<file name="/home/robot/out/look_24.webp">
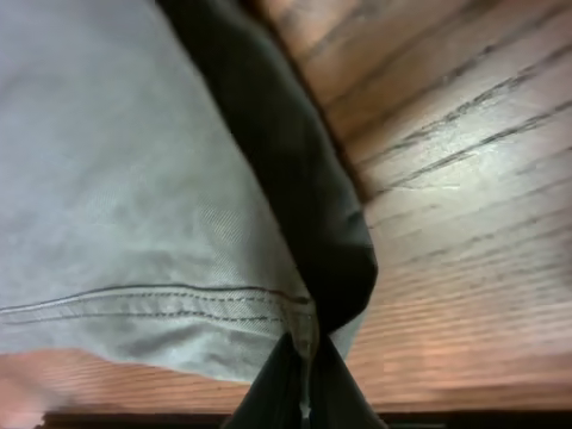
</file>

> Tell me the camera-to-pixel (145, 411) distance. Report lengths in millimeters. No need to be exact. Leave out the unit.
347
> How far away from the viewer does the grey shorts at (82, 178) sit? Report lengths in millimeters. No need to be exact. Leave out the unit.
148
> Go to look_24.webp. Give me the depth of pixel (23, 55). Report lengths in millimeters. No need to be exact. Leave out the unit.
116
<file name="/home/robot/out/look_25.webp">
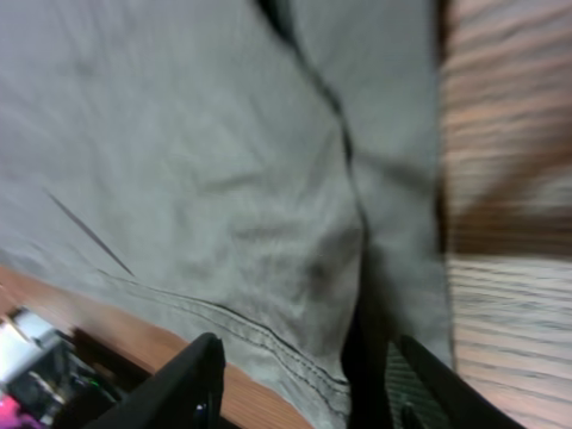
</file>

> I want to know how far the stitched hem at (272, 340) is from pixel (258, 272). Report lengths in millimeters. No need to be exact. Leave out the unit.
50
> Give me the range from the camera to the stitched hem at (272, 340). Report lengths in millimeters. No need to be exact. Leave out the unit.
192
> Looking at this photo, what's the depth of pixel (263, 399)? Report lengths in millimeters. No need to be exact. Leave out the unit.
255
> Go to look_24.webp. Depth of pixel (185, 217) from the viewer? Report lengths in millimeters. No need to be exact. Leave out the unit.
145
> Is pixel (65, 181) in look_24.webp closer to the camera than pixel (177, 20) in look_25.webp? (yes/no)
No.
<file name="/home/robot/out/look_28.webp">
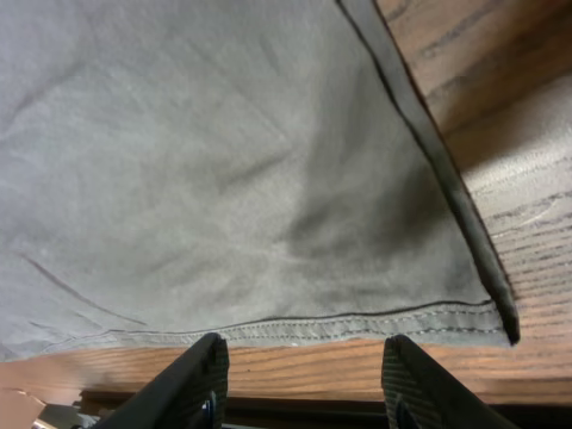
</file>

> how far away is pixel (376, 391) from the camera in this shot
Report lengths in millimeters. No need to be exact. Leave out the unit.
194
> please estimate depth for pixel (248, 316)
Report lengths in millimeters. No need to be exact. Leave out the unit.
182
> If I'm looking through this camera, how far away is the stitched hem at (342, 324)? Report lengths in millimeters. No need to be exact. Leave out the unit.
157
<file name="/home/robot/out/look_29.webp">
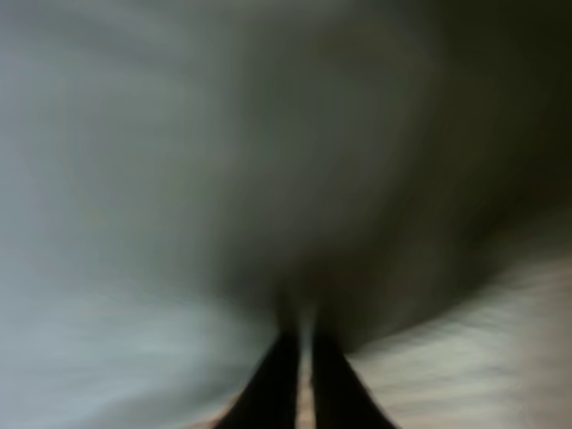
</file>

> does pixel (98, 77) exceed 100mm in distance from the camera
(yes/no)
No.
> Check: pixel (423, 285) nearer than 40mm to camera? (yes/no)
No.
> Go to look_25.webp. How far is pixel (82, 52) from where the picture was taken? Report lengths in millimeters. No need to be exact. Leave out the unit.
157
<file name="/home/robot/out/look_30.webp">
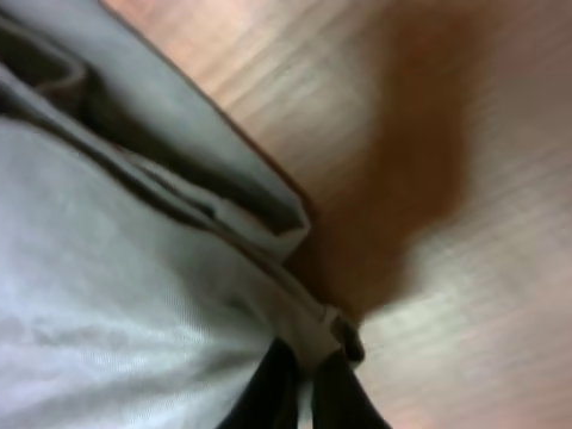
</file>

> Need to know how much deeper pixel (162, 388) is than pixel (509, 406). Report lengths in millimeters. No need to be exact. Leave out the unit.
21
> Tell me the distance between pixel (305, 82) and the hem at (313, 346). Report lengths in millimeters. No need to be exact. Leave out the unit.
56
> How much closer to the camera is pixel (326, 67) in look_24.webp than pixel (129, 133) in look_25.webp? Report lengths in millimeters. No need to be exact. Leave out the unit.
81
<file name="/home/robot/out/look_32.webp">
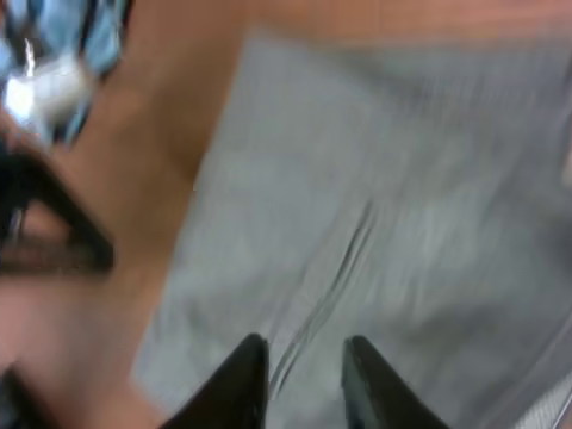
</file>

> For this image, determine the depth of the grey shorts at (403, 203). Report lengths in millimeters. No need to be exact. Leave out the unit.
234
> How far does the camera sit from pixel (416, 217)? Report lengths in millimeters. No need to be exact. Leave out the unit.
228
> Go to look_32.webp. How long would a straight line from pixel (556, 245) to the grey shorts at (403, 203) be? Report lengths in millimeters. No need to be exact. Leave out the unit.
82
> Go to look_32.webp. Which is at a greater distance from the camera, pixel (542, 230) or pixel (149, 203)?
pixel (149, 203)
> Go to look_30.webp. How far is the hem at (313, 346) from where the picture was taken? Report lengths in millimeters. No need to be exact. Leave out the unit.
86
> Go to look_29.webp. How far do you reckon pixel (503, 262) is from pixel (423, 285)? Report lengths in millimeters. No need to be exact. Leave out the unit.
17
